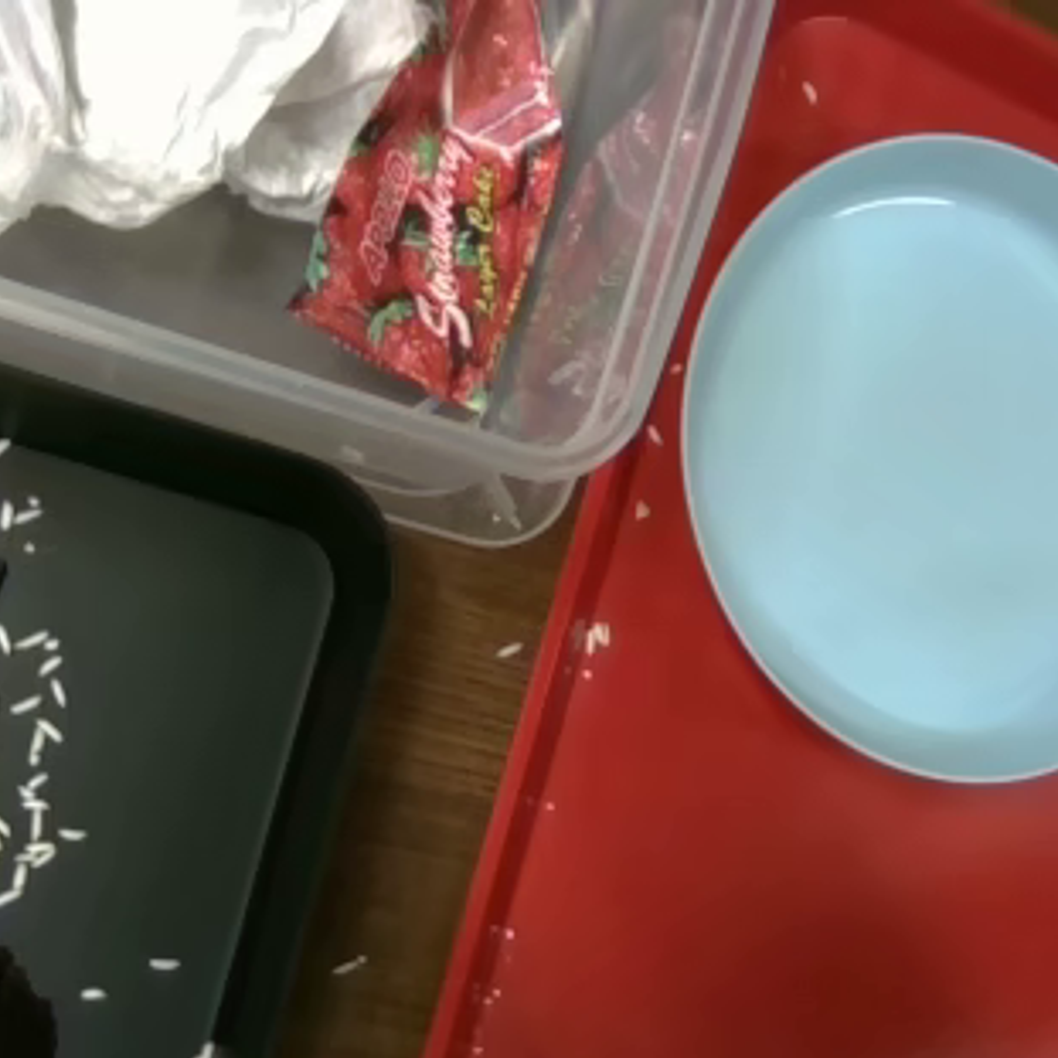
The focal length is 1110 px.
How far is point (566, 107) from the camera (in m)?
0.285
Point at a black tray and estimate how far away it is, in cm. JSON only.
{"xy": [209, 576], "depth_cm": 26.8}
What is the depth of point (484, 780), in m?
0.289
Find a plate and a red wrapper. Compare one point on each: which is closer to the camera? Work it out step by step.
Plate: pixel (957, 457), depth ≈ 33.1 cm
Red wrapper: pixel (443, 192), depth ≈ 27.3 cm
Depths: 27.3 < 33.1
Closer: red wrapper
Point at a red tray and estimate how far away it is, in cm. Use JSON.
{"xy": [790, 947], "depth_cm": 31.0}
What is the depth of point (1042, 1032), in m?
0.335
